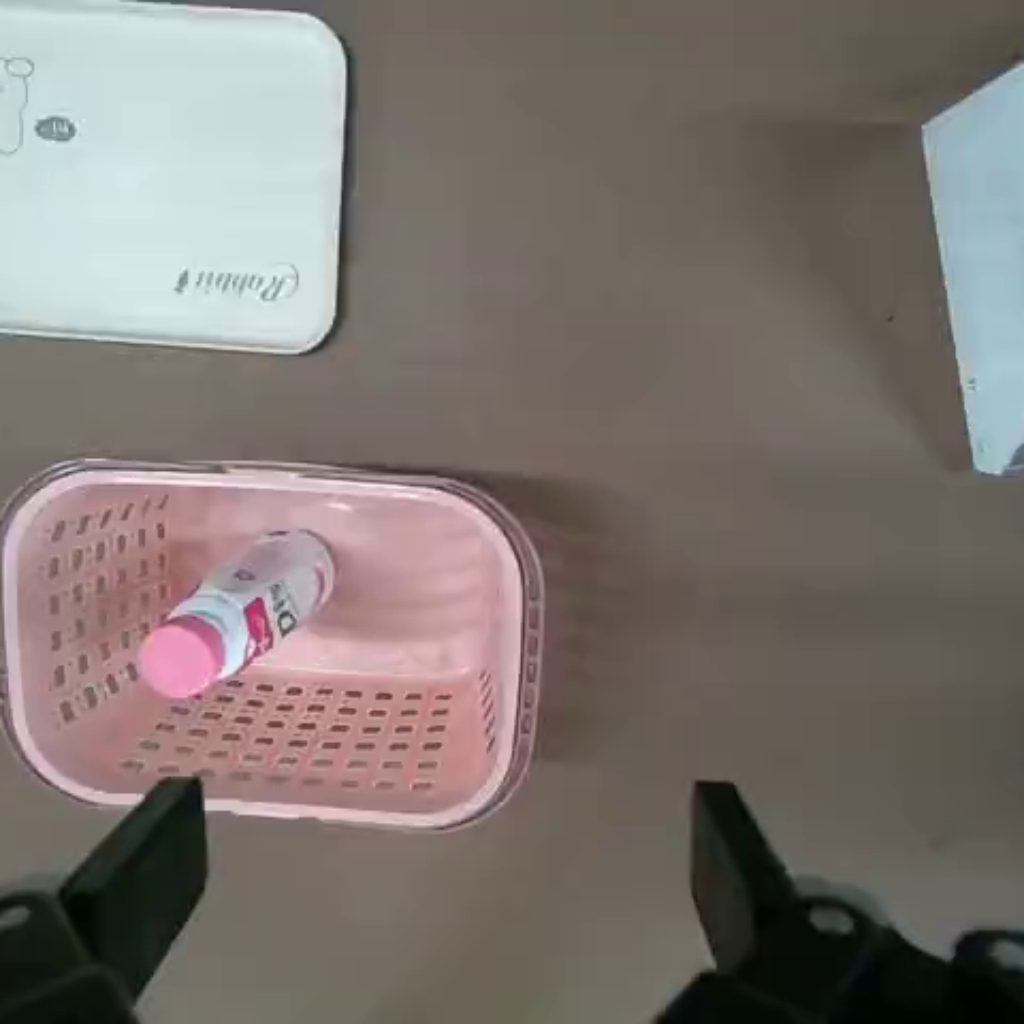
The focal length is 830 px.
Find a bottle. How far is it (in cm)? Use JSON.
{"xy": [242, 617], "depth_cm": 45.0}
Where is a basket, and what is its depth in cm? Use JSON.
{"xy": [272, 801], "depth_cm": 47.1}
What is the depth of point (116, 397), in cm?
60.0
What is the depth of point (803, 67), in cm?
54.5
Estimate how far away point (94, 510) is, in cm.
49.1
